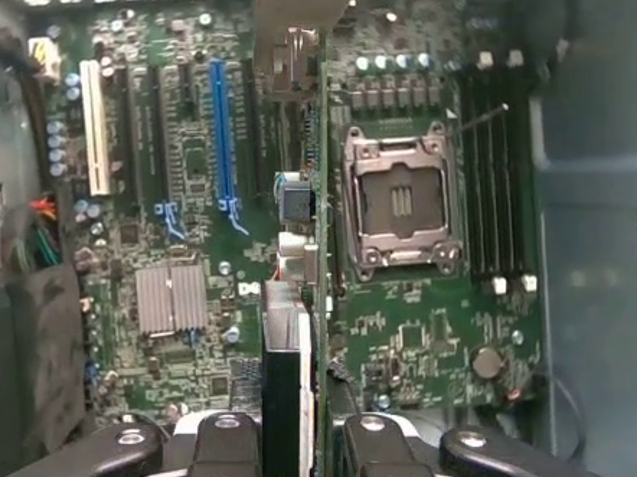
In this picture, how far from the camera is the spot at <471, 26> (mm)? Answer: 383 mm
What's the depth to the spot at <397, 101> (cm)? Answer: 38.0 cm
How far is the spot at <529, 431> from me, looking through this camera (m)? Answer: 0.425 m
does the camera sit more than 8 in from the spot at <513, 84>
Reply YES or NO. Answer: YES
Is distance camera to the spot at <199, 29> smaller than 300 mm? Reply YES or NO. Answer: NO
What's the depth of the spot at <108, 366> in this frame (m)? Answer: 0.372 m
